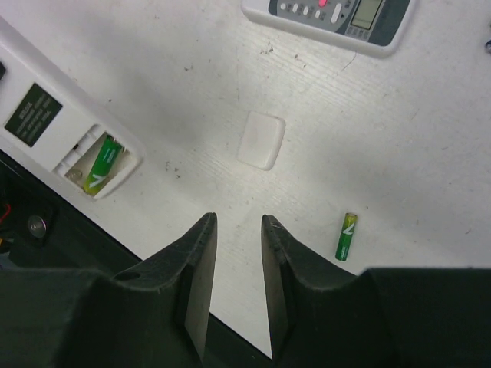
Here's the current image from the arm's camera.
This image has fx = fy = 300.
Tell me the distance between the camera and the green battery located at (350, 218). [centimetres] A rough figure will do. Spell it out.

twenty-six centimetres

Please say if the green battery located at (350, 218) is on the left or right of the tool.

right

